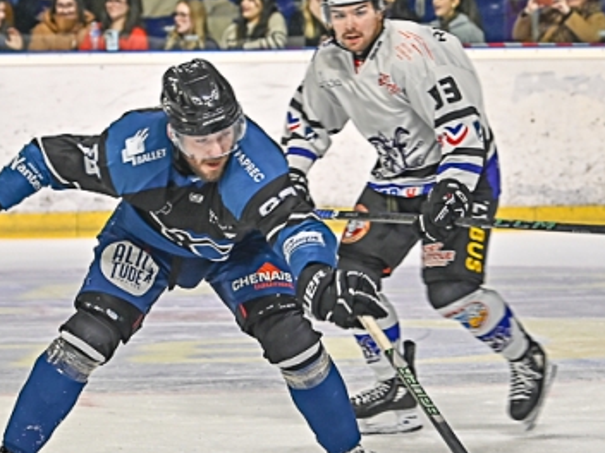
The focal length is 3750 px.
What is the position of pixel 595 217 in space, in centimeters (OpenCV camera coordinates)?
(147, -5, 1879)

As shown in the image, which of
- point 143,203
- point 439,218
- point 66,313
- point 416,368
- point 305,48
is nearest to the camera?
point 143,203

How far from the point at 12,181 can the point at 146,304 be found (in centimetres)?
39

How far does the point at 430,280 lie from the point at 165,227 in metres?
2.38

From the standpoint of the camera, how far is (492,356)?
11.8 metres

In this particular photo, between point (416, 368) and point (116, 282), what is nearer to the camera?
point (116, 282)

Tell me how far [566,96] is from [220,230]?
11.8 metres

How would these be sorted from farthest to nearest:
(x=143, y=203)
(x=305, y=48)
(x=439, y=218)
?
(x=305, y=48) → (x=439, y=218) → (x=143, y=203)

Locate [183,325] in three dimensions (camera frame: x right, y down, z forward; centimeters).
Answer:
(-42, 35, 1326)

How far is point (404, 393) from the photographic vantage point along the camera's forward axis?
9.69 m

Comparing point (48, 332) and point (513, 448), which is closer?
point (513, 448)

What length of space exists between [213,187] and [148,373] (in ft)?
13.0

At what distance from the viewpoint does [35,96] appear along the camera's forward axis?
741 inches

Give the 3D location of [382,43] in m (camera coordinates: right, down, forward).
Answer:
(0.20, -0.46, 9.46)

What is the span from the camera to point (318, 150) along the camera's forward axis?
32.3 ft

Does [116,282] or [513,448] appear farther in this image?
[513,448]

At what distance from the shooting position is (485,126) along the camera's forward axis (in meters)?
9.41

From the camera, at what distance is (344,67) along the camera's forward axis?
9.53m

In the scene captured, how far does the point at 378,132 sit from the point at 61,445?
124 centimetres

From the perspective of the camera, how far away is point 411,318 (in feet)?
44.0

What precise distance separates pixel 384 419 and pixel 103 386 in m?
1.27

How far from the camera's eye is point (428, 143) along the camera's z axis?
378 inches

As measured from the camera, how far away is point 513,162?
18974 millimetres
